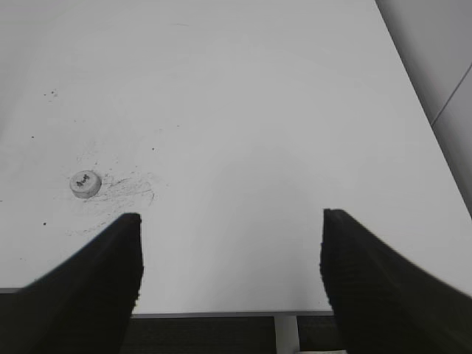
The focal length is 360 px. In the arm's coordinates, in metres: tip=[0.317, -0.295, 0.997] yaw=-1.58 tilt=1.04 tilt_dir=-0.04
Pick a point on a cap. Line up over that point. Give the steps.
Cap: at (85, 183)
Where the gripper would land: (216, 349)
Error right in the picture ≈ -0.138 m
Error up in the picture ≈ 0.158 m
Picture right, in the arm's axes = (cos(yaw), sin(yaw)) = (cos(-1.58), sin(-1.58)) = (-0.009, -1.000)
Picture up, in the arm's axes = (-sin(yaw), cos(yaw)) = (1.000, -0.009)
Move = error right × picture right + error up × picture up = -0.138 × (-0.009, -1.000) + 0.158 × (1.000, -0.009) = (0.159, 0.137) m
Target = tip + move = (0.317, -0.295) + (0.159, 0.137) = (0.476, -0.158) m
Distance to move = √(0.159² + 0.137²) = 0.210 m
Lined up already (within 0.02 m)? 0.210 ≥ 0.02, so no
